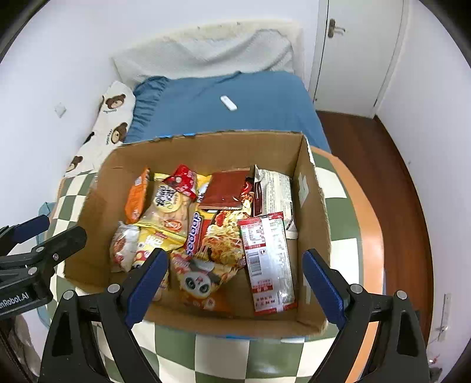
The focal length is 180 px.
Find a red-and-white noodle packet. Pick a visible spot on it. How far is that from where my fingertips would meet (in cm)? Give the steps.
Where the fingertips would meet: at (236, 249), depth ≈ 12.9 cm
Red-and-white noodle packet: at (269, 262), depth ≈ 20.4 cm
Ahead = object depth - fingertip depth = 20.4 - 12.9 = 7.5 cm
Right of the fingertips ≈ 4.0 cm
Down from the fingertips ≈ 3.8 cm
Total distance = sqrt(ahead^2 + right^2 + down^2) = sqrt(7.5^2 + 4.0^2 + 3.8^2) = 9.3 cm
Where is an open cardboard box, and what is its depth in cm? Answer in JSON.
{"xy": [312, 206], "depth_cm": 19.2}
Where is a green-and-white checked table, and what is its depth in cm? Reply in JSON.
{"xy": [224, 353], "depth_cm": 18.1}
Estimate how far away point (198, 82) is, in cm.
108.1
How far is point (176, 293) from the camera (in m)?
0.22
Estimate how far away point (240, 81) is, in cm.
103.9
